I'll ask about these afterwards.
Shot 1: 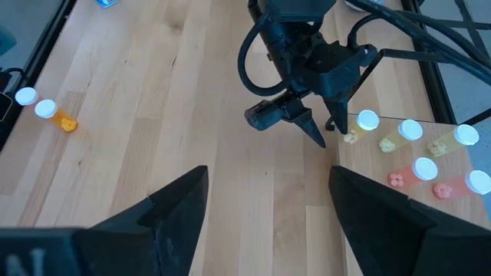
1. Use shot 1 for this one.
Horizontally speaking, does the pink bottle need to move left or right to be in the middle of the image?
Left.
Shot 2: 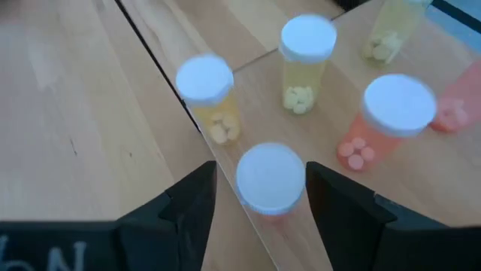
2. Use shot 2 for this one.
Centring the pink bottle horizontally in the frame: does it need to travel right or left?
Left.
